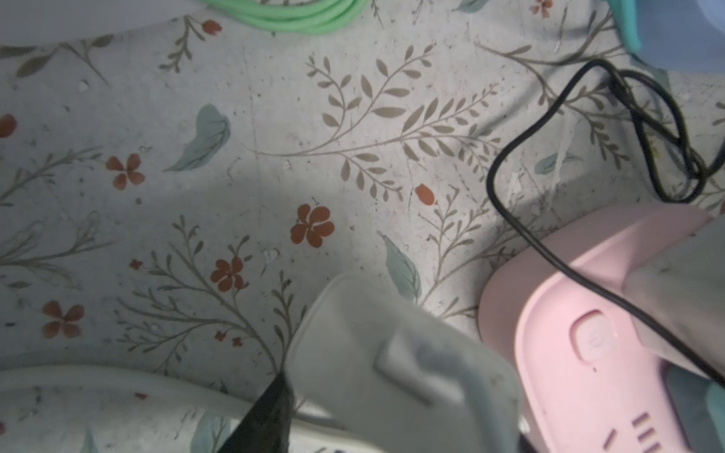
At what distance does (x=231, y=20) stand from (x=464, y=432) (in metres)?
0.145

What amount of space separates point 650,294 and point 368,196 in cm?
10.1

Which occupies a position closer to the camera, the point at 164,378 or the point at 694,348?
the point at 694,348

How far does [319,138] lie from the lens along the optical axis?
115mm

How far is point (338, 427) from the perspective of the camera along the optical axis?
0.407ft

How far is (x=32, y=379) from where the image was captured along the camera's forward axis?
0.110m

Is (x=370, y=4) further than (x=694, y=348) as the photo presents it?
Yes

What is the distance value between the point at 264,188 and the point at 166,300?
0.175 feet

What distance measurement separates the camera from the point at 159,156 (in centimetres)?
10.9

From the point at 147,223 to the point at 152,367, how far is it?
0.167ft

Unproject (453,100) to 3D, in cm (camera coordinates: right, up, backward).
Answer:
(3.9, 5.0, -12.0)

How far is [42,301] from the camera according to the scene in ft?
0.356

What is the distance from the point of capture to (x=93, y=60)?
10.5 centimetres

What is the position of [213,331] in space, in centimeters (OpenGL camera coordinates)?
(-5.7, -3.8, -11.6)

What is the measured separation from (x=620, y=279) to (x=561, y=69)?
0.086 m

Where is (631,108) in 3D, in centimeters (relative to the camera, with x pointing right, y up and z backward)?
(11.6, 4.8, -12.0)

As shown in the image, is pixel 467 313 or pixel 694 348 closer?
pixel 694 348

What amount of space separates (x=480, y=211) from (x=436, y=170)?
26 millimetres

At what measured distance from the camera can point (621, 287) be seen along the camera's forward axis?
100 millimetres

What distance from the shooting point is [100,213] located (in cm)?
10.9

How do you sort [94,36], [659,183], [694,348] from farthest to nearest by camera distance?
[659,183]
[94,36]
[694,348]

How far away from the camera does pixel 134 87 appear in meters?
0.107

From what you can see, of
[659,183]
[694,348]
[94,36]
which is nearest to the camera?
[694,348]
